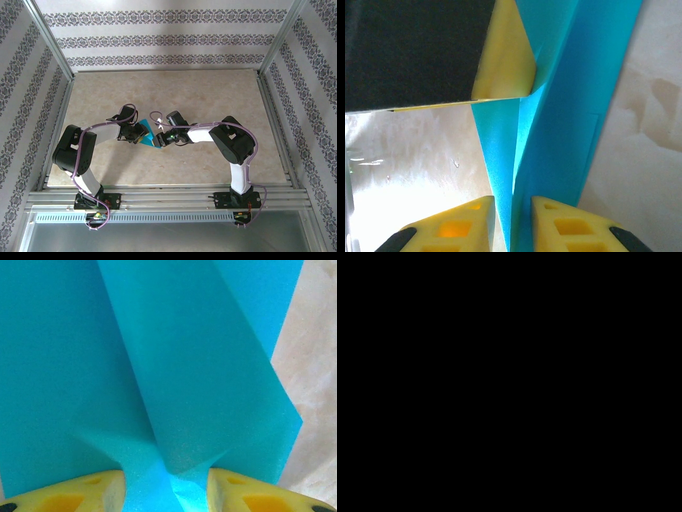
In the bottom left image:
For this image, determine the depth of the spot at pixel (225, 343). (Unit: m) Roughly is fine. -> ~0.09 m
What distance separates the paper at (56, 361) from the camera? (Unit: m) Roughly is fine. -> ~0.06 m
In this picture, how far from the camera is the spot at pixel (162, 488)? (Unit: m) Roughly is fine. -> ~0.10 m
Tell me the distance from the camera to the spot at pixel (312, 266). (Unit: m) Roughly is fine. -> ~0.10 m
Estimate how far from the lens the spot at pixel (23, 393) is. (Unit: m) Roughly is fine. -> ~0.06 m
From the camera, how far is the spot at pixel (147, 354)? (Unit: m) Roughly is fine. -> ~0.08 m
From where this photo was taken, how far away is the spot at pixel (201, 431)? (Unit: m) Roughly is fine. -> ~0.09 m
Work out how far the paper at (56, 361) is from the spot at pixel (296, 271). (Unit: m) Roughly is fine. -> ~0.09 m
